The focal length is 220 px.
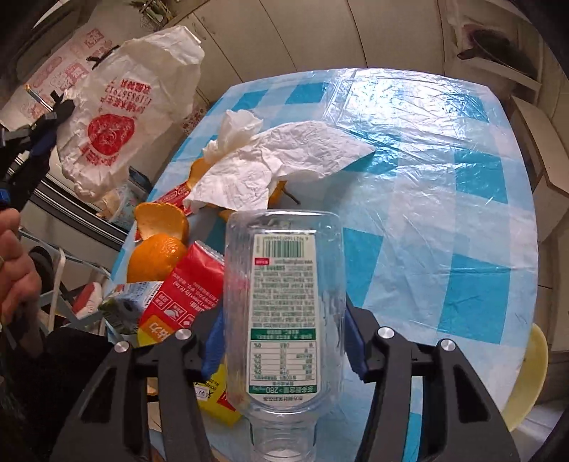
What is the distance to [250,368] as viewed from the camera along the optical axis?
7.7 cm

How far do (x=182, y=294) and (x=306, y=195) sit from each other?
131 millimetres

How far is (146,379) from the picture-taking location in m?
0.060

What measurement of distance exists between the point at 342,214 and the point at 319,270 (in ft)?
0.304

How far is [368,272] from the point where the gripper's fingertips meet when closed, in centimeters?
6.1

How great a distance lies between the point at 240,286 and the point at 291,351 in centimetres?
3.4

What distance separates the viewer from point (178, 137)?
1.198m

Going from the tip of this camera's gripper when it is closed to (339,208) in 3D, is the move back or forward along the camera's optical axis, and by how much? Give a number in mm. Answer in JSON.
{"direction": "forward", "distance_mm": 45}

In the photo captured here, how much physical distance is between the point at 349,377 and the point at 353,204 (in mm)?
130

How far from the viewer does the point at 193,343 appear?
0.073 meters

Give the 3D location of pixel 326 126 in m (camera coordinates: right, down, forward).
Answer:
(0.041, -0.110, 0.193)

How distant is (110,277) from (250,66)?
1.221m

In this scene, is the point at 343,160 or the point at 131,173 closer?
the point at 343,160

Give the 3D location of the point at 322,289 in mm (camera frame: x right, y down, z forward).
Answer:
(16, 21, 89)

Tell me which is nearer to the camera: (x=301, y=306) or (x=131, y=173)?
(x=301, y=306)

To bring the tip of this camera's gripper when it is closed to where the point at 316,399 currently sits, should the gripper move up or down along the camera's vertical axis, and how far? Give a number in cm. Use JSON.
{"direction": "down", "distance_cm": 3.2}

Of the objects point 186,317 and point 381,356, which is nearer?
point 381,356

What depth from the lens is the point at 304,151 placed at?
18.3 cm

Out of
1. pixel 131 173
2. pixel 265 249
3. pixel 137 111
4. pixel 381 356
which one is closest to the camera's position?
pixel 381 356

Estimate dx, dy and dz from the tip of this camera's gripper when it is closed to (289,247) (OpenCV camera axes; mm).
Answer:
(1, -33, -37)

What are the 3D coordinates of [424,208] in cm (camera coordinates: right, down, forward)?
(10.9, -2.3, 14.4)

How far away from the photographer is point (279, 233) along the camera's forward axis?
94 mm

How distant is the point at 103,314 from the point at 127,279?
51mm

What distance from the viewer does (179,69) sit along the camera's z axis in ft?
0.370

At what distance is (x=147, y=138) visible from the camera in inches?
4.96

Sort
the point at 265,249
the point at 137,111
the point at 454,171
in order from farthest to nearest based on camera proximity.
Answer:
the point at 454,171 → the point at 137,111 → the point at 265,249

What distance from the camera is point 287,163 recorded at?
0.575 feet
